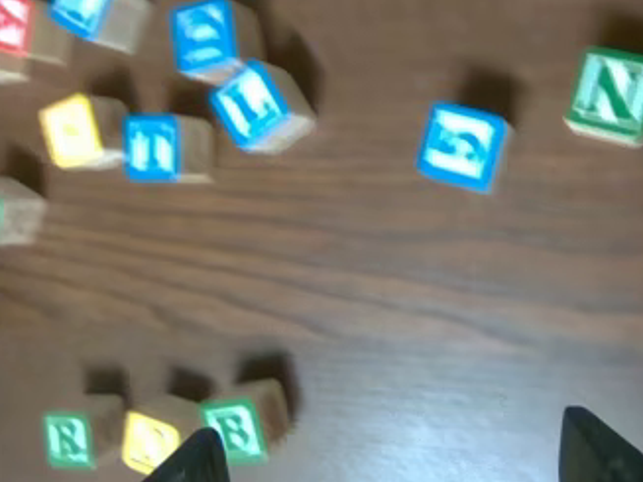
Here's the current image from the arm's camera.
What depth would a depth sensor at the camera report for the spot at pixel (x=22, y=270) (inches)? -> ~15.7 in
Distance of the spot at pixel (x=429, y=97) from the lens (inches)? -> ~11.4 in
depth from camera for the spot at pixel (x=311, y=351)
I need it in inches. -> ~12.8 in
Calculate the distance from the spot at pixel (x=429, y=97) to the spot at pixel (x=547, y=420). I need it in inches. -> ~6.2 in
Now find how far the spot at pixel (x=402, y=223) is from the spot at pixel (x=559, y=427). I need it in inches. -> ~4.6 in
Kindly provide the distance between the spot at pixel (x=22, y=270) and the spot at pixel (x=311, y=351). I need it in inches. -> ~7.6 in
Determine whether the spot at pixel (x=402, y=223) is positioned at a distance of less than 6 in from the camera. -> No
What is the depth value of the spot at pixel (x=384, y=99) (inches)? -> ~11.8 in
